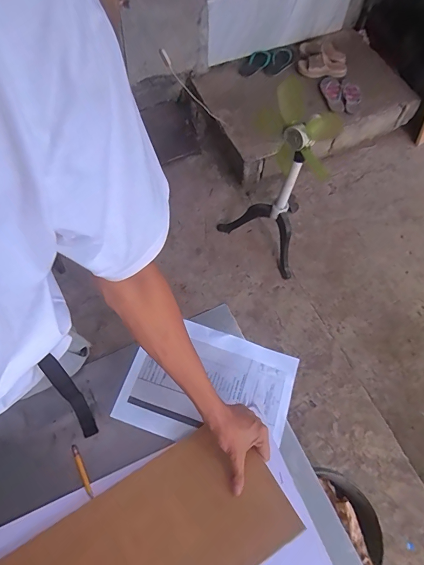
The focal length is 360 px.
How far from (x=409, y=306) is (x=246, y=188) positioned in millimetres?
897

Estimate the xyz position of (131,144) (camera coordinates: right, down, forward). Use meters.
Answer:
(-0.065, -0.111, 0.286)

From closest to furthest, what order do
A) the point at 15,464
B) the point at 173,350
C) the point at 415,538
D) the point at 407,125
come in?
the point at 173,350 → the point at 15,464 → the point at 415,538 → the point at 407,125

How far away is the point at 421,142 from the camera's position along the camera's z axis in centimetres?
180.5

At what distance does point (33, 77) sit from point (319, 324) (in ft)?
4.70

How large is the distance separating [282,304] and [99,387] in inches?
39.83

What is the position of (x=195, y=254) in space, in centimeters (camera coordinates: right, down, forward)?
(-7.6, -12.7, 160.3)

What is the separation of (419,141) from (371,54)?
0.62m

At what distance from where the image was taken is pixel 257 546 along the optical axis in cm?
48.6

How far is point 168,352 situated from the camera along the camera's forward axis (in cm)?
47.8

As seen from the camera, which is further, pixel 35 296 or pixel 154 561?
pixel 154 561

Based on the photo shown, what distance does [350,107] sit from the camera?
1.77 m

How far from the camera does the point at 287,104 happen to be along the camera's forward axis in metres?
1.06

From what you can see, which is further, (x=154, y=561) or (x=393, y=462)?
(x=393, y=462)

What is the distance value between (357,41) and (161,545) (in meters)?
2.59

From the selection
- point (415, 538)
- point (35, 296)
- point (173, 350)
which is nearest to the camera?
point (35, 296)

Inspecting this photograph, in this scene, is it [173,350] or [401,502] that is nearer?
[173,350]

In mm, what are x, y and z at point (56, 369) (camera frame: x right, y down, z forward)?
(-212, 119, 489)

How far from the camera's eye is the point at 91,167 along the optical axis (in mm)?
264

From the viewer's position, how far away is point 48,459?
59.8cm

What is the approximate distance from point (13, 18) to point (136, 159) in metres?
0.13

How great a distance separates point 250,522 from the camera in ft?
1.65

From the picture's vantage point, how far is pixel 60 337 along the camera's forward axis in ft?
1.41
